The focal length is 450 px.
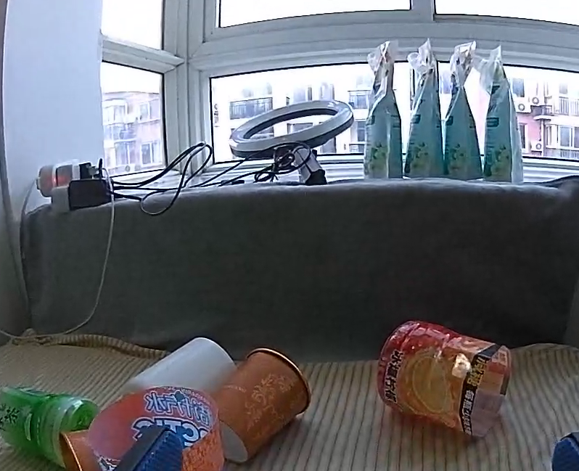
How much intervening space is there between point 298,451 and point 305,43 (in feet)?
3.881

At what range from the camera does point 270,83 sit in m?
1.353

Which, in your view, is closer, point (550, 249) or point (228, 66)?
point (550, 249)

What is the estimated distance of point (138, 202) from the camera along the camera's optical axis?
0.594 metres

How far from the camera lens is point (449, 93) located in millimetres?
664

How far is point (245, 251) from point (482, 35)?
1022mm

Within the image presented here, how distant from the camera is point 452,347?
13.19 inches

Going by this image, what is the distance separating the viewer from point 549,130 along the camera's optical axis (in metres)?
1.159

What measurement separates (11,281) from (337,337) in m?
0.587

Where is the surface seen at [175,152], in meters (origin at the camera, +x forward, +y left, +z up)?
(1.369, 0.362, 0.268)

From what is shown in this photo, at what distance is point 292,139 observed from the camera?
78.0 cm

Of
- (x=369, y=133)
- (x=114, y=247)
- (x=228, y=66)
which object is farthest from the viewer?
(x=228, y=66)

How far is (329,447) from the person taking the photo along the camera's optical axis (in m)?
0.344

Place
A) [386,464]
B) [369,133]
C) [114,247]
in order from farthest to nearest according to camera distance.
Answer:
[369,133]
[114,247]
[386,464]

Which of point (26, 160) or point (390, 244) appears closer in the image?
point (390, 244)

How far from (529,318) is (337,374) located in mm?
249

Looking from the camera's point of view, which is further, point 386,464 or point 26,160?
point 26,160

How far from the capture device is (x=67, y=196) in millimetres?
640

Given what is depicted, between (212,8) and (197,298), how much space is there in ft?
3.559

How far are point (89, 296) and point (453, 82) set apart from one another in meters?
0.645

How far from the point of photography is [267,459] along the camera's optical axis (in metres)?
0.337

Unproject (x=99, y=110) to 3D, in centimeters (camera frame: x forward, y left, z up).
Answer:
(93.7, 43.8, 29.5)

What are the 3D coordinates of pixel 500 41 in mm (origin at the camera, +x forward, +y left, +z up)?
(1114, -576, 592)
